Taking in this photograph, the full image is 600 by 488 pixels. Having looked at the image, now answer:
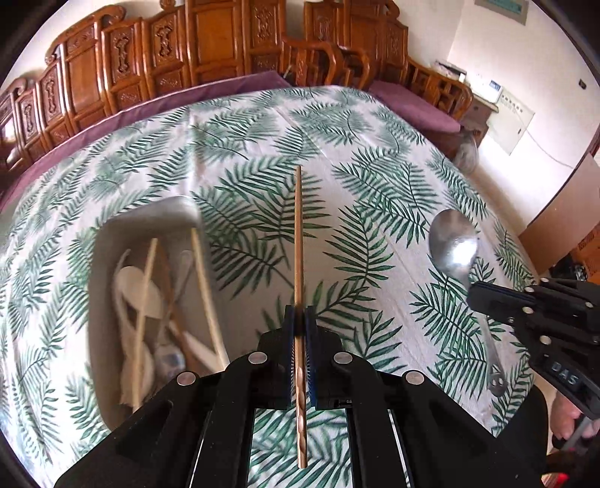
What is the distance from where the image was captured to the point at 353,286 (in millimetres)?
225

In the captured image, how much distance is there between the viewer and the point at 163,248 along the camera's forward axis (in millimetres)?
219

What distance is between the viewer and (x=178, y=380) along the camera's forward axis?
0.063m

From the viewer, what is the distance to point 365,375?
69 millimetres

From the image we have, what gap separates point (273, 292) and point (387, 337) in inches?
4.63

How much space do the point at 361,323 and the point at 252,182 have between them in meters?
0.217

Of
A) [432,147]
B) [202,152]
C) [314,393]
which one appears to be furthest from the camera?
[432,147]

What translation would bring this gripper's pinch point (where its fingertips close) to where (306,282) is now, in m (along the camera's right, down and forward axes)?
(0.007, -0.009, 0.092)

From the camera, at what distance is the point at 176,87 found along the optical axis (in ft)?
2.513

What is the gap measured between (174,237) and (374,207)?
0.245m

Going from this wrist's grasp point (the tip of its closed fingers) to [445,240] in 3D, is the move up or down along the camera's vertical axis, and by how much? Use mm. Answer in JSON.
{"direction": "up", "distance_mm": 46}

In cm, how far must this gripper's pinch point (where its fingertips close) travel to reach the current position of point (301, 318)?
1.8

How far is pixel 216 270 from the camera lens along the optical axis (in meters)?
0.219

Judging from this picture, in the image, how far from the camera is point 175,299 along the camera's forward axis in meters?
0.194

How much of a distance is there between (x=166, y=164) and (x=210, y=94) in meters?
0.665

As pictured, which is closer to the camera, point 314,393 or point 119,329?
point 314,393

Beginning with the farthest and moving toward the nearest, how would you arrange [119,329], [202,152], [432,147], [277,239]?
[432,147] → [202,152] → [277,239] → [119,329]

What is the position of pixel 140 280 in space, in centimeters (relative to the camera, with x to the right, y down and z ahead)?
(-15.3, 2.4, 18.3)

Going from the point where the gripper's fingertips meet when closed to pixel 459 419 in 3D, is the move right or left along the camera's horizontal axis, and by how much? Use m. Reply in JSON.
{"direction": "right", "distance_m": 0.048}

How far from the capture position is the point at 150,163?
0.300 metres

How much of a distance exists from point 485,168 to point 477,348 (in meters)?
1.734

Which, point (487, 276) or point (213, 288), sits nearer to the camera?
point (213, 288)

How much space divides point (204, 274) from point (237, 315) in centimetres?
5.1

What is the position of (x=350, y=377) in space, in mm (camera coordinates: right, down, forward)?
(17, 41, 69)

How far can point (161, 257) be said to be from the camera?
212mm

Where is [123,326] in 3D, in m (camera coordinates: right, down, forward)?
(-0.165, 0.066, 0.162)
